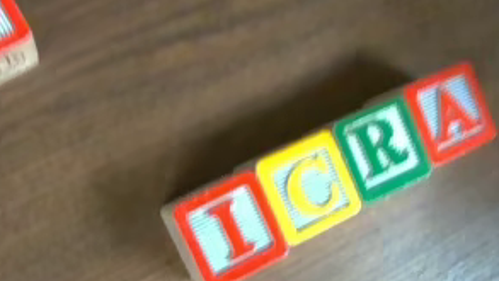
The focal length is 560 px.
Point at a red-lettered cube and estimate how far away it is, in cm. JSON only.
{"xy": [222, 222], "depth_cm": 17.7}
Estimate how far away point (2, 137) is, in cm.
19.1
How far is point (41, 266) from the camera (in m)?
0.193
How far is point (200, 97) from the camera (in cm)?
20.9
